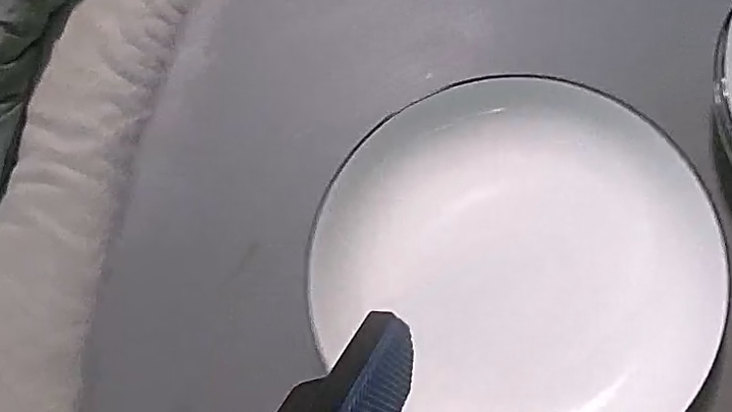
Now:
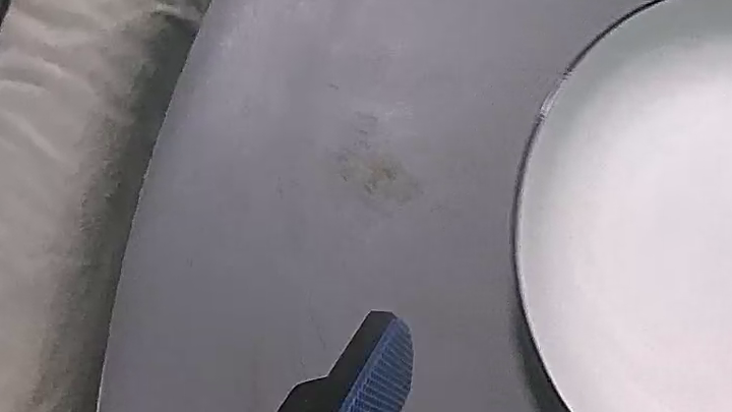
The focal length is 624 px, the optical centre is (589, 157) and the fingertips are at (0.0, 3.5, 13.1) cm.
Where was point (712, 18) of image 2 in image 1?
[464, 110]
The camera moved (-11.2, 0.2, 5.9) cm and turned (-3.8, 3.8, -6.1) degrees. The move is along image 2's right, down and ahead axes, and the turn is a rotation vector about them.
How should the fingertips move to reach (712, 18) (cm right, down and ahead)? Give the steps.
Match in image 1: (464, 110)
Lens distortion: small
Corrected for the turn = (464, 110) rotated by (3.8, -3.8, 6.1) degrees = (427, 52)
Parallax in x = 427 - 712 = -285 px
Pixels from centre = 427 - 589 = -162 px
Depth = (focal length * move right - pixels from centre * move ahead) / parallax = (624 * (-11.2) - (-162) * 5.9) / (-285) = (-6988.8 - (-955.8)) / (-285) = -6033 / (-285) = 21.2 cm
Right of the camera ≈ 4.3 cm
Down from the camera ≈ -4.9 cm
From the fingertips = (right, down, depth) - fingertips = (4.3, -4.9, 21.2) - (0.0, 3.5, 13.1) = (4.3, -8.4, 8.1) cm
Between the fingers? no
